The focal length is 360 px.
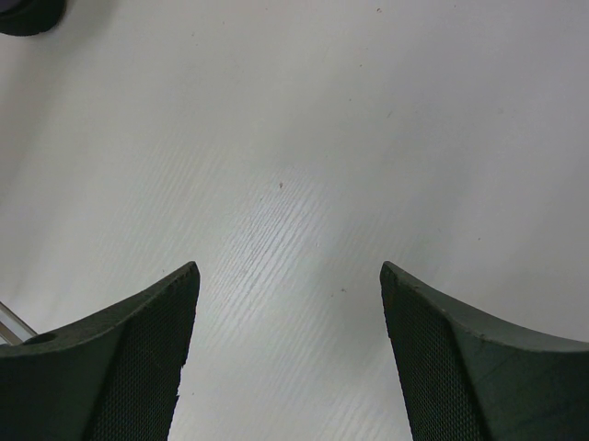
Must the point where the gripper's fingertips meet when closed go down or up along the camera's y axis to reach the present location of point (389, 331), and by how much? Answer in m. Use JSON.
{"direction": "down", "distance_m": 0.021}

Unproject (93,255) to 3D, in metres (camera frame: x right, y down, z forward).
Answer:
(-0.159, 0.028, 0.285)

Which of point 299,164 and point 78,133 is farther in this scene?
point 78,133

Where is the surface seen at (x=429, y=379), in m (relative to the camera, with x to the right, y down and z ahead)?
(0.037, 0.043, 0.096)

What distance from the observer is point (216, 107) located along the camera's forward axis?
269mm

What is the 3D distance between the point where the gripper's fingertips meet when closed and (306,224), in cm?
9.8

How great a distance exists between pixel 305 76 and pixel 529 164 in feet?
0.510

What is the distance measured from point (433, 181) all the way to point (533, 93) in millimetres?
79

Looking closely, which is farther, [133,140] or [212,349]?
[133,140]

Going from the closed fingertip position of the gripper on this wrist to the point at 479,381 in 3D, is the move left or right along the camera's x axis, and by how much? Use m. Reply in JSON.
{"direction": "right", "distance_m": 0.039}

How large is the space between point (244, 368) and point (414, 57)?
240mm

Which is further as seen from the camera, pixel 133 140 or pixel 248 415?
pixel 133 140

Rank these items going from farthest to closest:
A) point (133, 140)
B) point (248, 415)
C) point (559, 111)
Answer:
point (133, 140) → point (248, 415) → point (559, 111)

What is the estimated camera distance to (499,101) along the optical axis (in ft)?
0.726

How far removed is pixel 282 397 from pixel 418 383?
6.26 inches

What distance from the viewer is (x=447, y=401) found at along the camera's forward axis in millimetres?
85

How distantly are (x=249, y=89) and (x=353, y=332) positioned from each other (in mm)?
185

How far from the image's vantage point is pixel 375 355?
228mm

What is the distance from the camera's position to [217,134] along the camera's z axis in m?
0.267

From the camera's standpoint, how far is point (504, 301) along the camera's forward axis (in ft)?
0.696

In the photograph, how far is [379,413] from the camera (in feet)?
0.737

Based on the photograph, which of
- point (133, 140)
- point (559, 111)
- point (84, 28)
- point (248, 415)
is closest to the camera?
point (559, 111)

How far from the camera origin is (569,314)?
8.02 inches

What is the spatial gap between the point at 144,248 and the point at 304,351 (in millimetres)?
143

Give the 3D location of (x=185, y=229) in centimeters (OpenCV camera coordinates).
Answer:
(-8.0, 0.6, 26.7)

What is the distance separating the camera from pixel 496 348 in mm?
64

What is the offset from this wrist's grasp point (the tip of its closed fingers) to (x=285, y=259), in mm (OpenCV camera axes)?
(-3, 5, 98)
